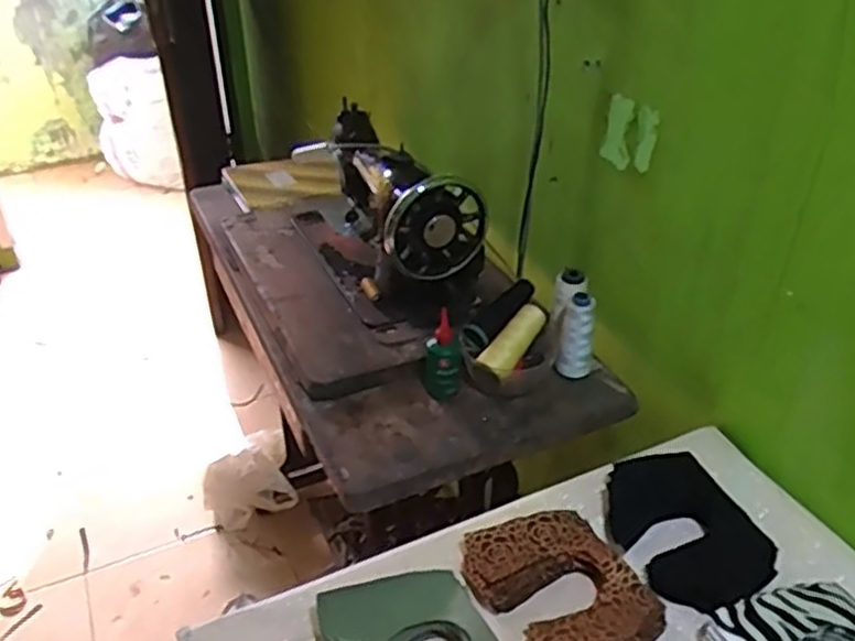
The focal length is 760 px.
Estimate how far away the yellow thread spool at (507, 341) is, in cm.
94.6
